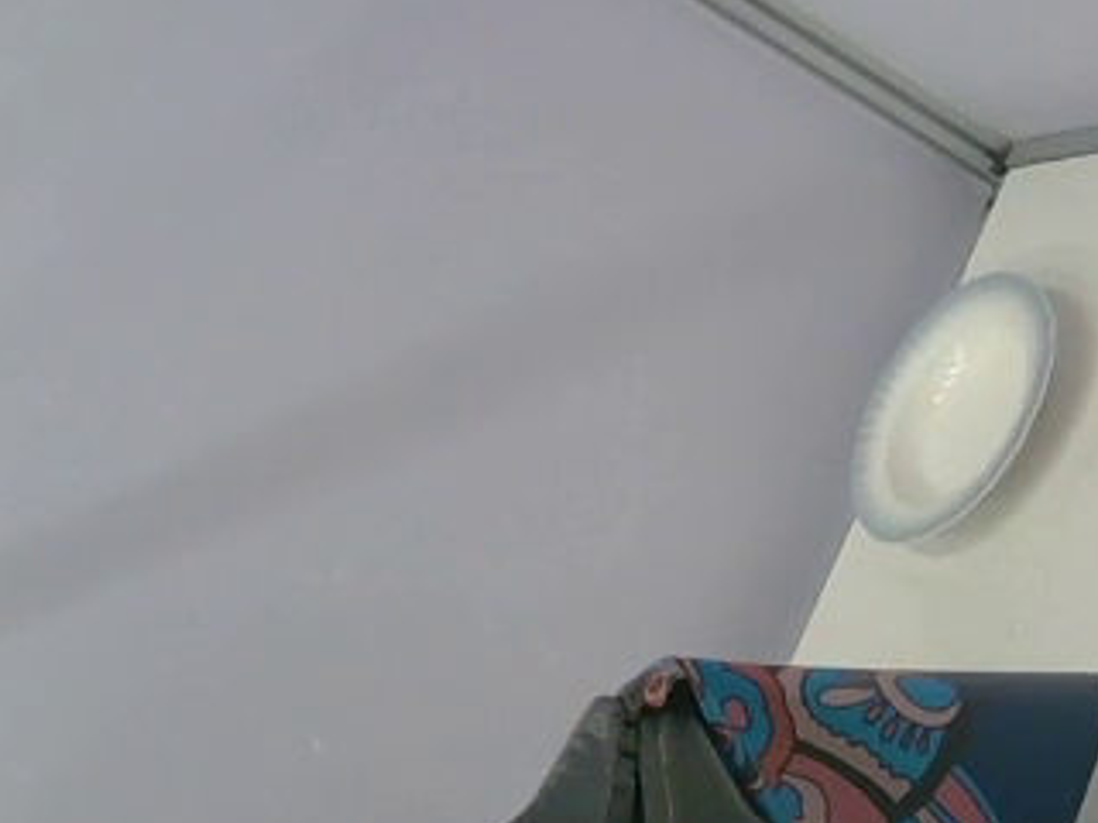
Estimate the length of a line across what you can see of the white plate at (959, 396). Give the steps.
Real size: about 20.7 cm
Opposite edges: (885, 541), (1017, 277)
Size in the image = sqrt((1017 - 885)^2 + (541 - 277)^2) = 295 px
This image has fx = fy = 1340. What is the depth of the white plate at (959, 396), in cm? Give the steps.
Distance = focal length * real size / size in the image = 1340 * 20.7 / 295 = 94.0 cm
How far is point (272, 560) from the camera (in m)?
0.991
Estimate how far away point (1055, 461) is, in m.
0.876
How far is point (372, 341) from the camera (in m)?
0.991
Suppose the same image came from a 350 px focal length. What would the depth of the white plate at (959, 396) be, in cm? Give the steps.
Distance = focal length * real size / size in the image = 350 * 20.7 / 295 = 24.6 cm
